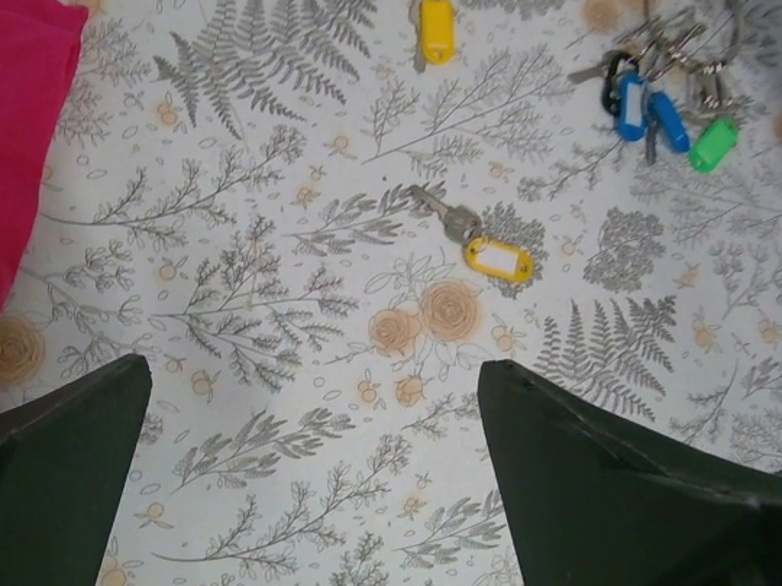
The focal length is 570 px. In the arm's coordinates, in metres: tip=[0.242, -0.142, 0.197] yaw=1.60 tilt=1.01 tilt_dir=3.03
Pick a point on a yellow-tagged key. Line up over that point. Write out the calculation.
Yellow-tagged key: pixel (493, 258)
Spot straight below the gripper: (248, 366)
Offset right in the image: about 0.156 m
Offset up in the image: about 0.070 m
Image right, in the arm's axes = (cos(yaw), sin(yaw)) = (cos(1.60), sin(1.60)) = (-0.029, 1.000)
Image up, in the arm's axes = (-sin(yaw), cos(yaw)) = (-1.000, -0.029)
Move = offset right * image right + offset up * image up = 0.156 * (-0.029, 1.000) + 0.070 * (-1.000, -0.029) = (-0.075, 0.154) m
New position = tip + move = (0.242, -0.142) + (-0.075, 0.154) = (0.167, 0.012) m
Distance to move = sqrt((-0.075)^2 + 0.154^2) = 0.171 m
Lined up to begin with (within 0.02 m)? 0.171 >= 0.02, so no
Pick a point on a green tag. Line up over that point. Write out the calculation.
Green tag: pixel (716, 142)
Spot straight below the gripper: (248, 366)
Offset right in the image: about 0.339 m
Offset up in the image: about 0.164 m
Image right, in the arm's axes = (cos(yaw), sin(yaw)) = (cos(1.60), sin(1.60)) = (-0.029, 1.000)
Image up, in the arm's axes = (-sin(yaw), cos(yaw)) = (-1.000, -0.029)
Move = offset right * image right + offset up * image up = 0.339 * (-0.029, 1.000) + 0.164 * (-1.000, -0.029) = (-0.174, 0.334) m
New position = tip + move = (0.242, -0.142) + (-0.174, 0.334) = (0.068, 0.192) m
Distance to move = sqrt((-0.174)^2 + 0.334^2) = 0.377 m
Lined up to begin with (within 0.02 m)? 0.377 >= 0.02, so no
